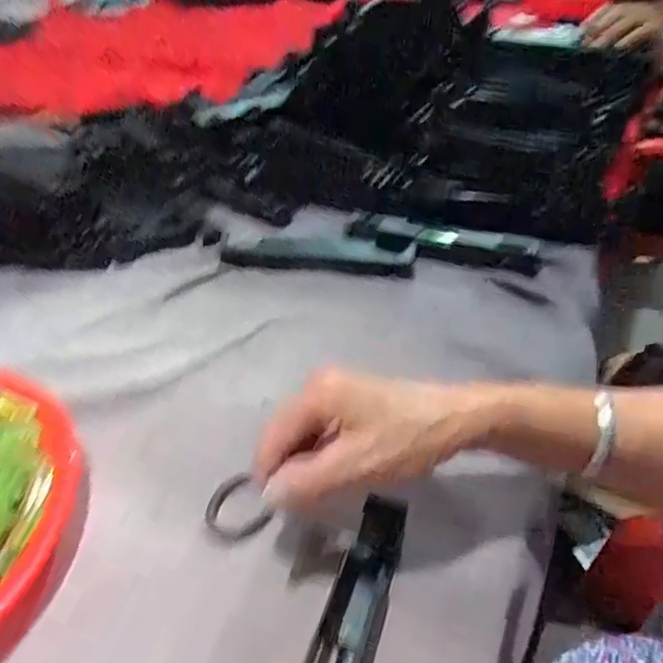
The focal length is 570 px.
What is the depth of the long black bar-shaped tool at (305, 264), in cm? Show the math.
Edges: (220, 257), (413, 273)
Actual size across the line of sight ≈ 19.4 cm
Size in the image = √((413 - 220)² + (273 - 257)²) = 194 px
Distance from the camera = focal length · actual size / size in the image = 570 · 19.4 / 194 = 57.0 cm
